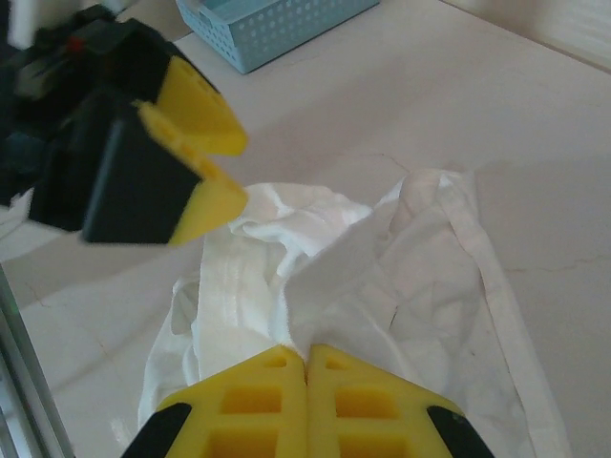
What is the Euclidean distance between the point at (52, 375) and the point at (434, 247) in centimeters?
36.9cm

Does the point at (52, 375) appear deeper in the image than the point at (210, 414)? Return a boolean.
True

How much more distant from the viewpoint is the point at (434, 247) than the point at (207, 405) in centimeters?
28.1cm

Estimate depth: the point at (544, 68). Use centimeters.
47.6cm

Can you tell if the point at (414, 153) is closer to the camera than the point at (607, 237)? Return a boolean.
False

Can you estimate how far the point at (544, 68) is from the point at (414, 153) in centimeters?
22.3cm

Determine the distance from the point at (607, 237) to the point at (210, 414). Use centimeters.
41.9cm

